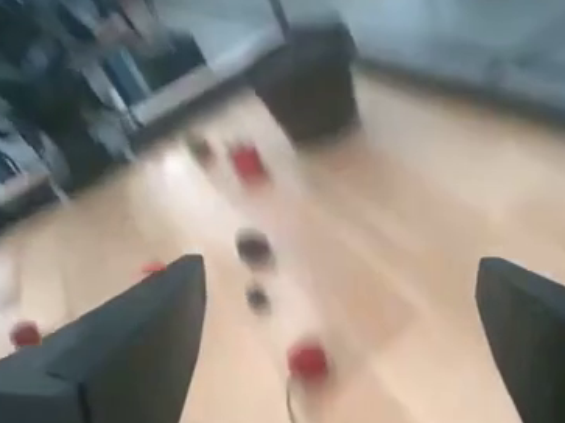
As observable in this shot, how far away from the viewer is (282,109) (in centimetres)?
51.7

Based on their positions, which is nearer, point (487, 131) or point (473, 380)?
point (473, 380)

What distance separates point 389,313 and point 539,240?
0.352 ft

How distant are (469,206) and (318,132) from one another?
20.1cm

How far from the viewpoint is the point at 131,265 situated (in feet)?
1.65

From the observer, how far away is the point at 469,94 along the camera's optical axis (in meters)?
0.47

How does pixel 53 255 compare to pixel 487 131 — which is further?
pixel 53 255

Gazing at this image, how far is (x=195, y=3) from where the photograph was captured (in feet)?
13.55

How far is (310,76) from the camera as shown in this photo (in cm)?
48.5

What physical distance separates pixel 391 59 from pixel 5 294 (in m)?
0.51

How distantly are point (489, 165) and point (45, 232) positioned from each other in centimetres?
52.9

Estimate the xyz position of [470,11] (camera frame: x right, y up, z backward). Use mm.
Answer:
(1021, 1083, -2660)

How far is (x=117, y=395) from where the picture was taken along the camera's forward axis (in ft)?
0.21

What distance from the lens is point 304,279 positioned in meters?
0.38

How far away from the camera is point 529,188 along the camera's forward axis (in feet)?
1.17

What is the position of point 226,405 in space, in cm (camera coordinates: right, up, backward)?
(-3.5, -12.3, -32.3)

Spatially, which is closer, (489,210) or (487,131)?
(489,210)
